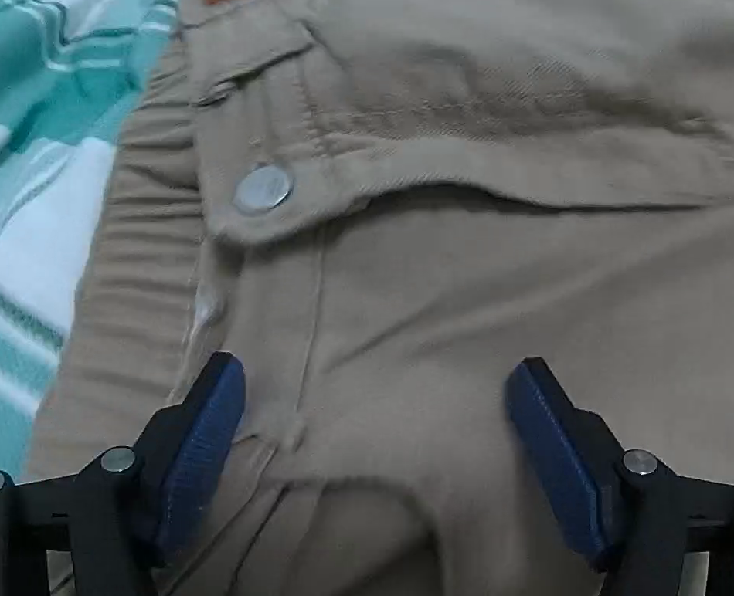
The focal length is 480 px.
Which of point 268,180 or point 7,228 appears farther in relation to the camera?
point 7,228

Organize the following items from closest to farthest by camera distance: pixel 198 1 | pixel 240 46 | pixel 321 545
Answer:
pixel 321 545, pixel 240 46, pixel 198 1

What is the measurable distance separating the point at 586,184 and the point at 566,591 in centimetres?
9.5

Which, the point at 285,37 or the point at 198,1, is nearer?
the point at 285,37

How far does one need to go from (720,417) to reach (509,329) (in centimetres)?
6.2

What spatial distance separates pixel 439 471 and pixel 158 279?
8.0cm

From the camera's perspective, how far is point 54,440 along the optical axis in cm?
9.5

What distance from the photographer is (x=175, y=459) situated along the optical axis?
0.236 feet

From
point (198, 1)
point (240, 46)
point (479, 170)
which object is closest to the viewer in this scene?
point (479, 170)

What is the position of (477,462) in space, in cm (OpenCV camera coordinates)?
(2.3, 3.4, 9.3)

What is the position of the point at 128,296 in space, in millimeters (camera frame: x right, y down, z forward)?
(-61, 1, 112)

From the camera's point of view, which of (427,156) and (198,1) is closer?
(427,156)

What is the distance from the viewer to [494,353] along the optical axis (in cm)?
10.4

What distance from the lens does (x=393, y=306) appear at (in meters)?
0.108

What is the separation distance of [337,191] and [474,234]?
1.34 inches

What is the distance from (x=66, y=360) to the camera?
0.106 metres

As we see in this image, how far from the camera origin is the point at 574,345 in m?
0.104

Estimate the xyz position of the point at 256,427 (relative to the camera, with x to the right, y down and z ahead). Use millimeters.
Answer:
(-24, 29, 100)

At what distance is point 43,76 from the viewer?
0.707ft

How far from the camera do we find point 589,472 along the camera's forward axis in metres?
0.069

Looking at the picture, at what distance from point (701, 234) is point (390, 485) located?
9.9cm

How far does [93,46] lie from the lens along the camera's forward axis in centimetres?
22.1

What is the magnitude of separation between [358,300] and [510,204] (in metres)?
0.043
